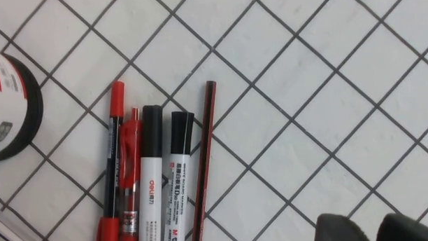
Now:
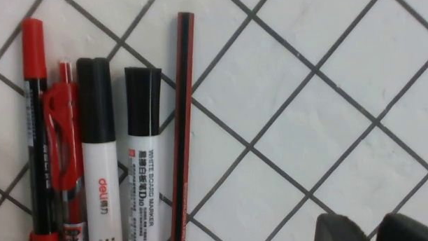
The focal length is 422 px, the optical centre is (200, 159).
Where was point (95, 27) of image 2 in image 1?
[155, 88]
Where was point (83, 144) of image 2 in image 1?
[141, 158]
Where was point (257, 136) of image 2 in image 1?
[254, 160]
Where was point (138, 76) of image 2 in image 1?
[180, 116]
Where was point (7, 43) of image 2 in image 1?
[101, 95]
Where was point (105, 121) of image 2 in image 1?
[157, 144]
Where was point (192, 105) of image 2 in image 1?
[212, 138]
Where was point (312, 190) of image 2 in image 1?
[290, 199]
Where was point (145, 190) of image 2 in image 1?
[178, 189]
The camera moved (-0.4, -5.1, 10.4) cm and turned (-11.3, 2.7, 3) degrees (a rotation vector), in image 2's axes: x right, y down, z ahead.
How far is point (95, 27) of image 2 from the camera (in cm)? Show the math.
Same point in image 1: (155, 88)
Lens distortion: small
With the camera's turn undone = (155, 88) rotated by (11.3, -2.7, -3) degrees = (126, 1)
Shift in x = 126 - 95 = 31 px
Pixels from centre = 126 - 200 = -74 px
Depth = (focal length * move right - pixels from centre * move ahead) / shift = (422 * (-0.4) - (-74) * 10.4) / 31 = (-168.8 - (-769.6)) / 31 = 600.8 / 31 = 19.4 cm
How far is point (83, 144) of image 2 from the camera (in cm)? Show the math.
Same point in image 1: (141, 158)
Lens distortion: small
With the camera's turn undone = (141, 158) rotated by (11.3, -2.7, -3) degrees = (117, 77)
Shift in y = 77 - 144 = -67 px
Pixels from centre = 77 - 159 = -82 px
Depth = (focal length * move down - pixels from centre * move ahead) / shift = (422 * (-5.1) - (-82) * 10.4) / (-67) = (-2152.2 - (-852.8)) / (-67) = -1299.4 / (-67) = 19.4 cm
